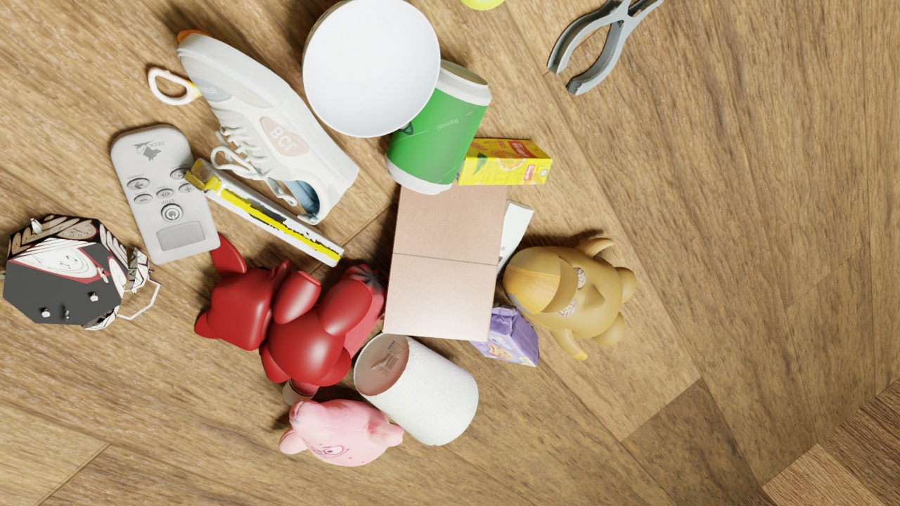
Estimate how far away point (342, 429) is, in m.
0.887
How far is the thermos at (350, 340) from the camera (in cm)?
88.3
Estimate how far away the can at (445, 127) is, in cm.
74.8
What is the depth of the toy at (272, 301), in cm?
78.0
